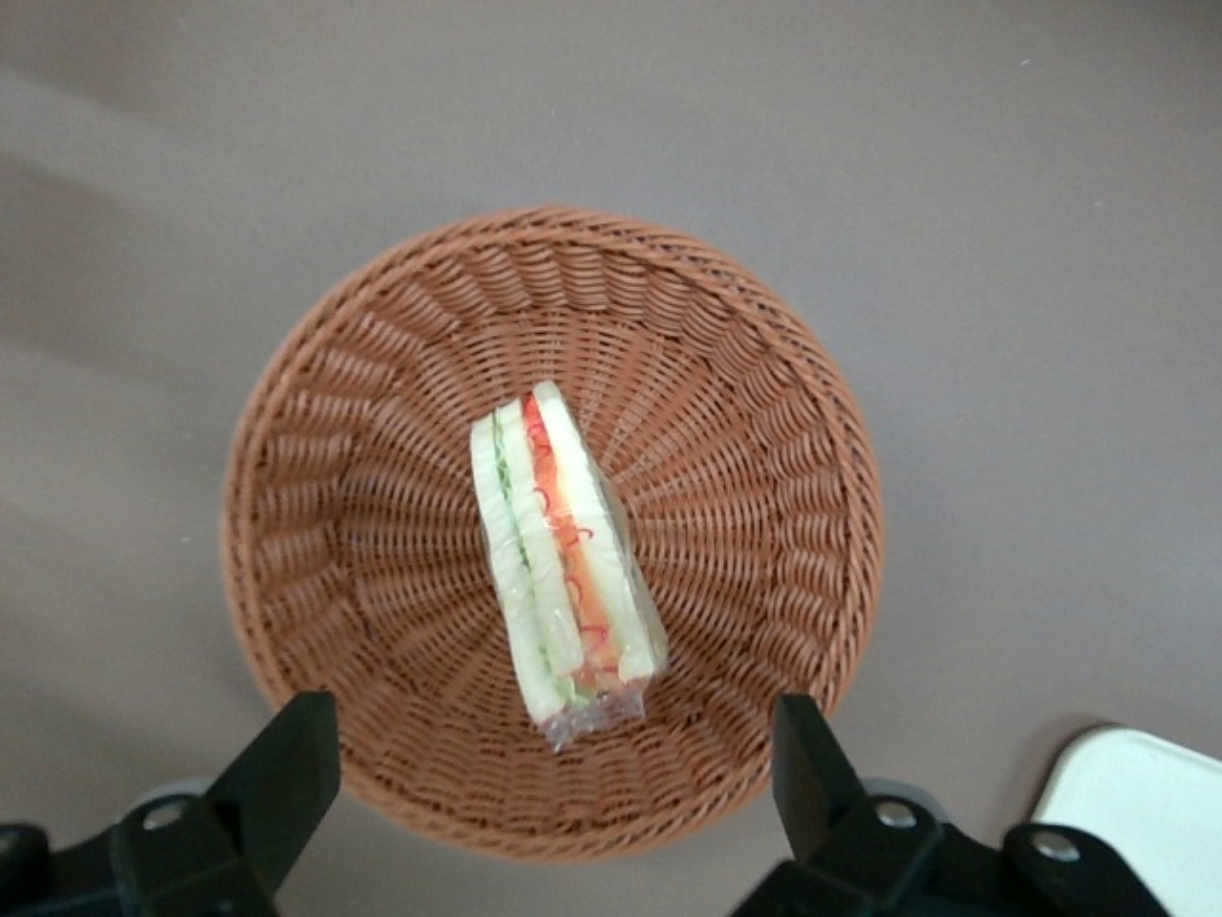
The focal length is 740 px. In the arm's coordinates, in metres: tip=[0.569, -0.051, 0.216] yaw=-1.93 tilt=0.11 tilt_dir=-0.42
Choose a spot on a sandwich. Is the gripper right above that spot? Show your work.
Sandwich: at (560, 556)
Where the gripper would land: (579, 598)
Gap right in the picture ≈ -0.007 m
Gap up in the picture ≈ 0.013 m
Picture right, in the arm's axes = (cos(yaw), sin(yaw)) = (cos(-1.93), sin(-1.93)) = (-0.352, -0.936)
Picture up, in the arm's axes = (-sin(yaw), cos(yaw)) = (0.936, -0.352)
Move = gap right × picture right + gap up × picture up = -0.007 × (-0.352, -0.936) + 0.013 × (0.936, -0.352) = (0.015, 0.002) m
Goal = tip + move = (0.569, -0.051) + (0.015, 0.002) = (0.584, -0.049) m
Length of the move = √(0.015² + 0.002²) = 0.015 m
Lined up (within 0.02 m)? 0.015 < 0.02, so yes
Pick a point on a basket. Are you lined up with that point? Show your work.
Basket: at (361, 383)
Where the gripper would land: (579, 598)
Gap right in the picture ≈ -0.104 m
Gap up in the picture ≈ 0.085 m
Picture right, in the arm's axes = (cos(yaw), sin(yaw)) = (cos(-1.93), sin(-1.93)) = (-0.352, -0.936)
Picture up, in the arm's axes = (-sin(yaw), cos(yaw)) = (0.936, -0.352)
Move = gap right × picture right + gap up × picture up = -0.104 × (-0.352, -0.936) + 0.085 × (0.936, -0.352) = (0.116, 0.067) m
Goal = tip + move = (0.569, -0.051) + (0.116, 0.067) = (0.685, 0.016) m
Length of the move = √(0.116² + 0.067²) = 0.134 m
Lined up (within 0.02 m)? 0.134 ≥ 0.02, so no
